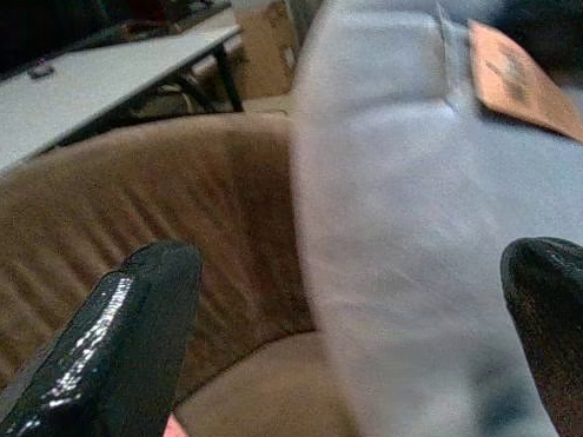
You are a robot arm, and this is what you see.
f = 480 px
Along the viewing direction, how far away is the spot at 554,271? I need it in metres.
0.080m
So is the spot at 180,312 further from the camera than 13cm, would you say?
no
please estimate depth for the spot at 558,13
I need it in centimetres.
19.4cm
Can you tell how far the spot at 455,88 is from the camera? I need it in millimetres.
182mm
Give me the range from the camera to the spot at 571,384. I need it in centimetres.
7.6cm
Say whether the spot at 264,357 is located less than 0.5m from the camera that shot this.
no
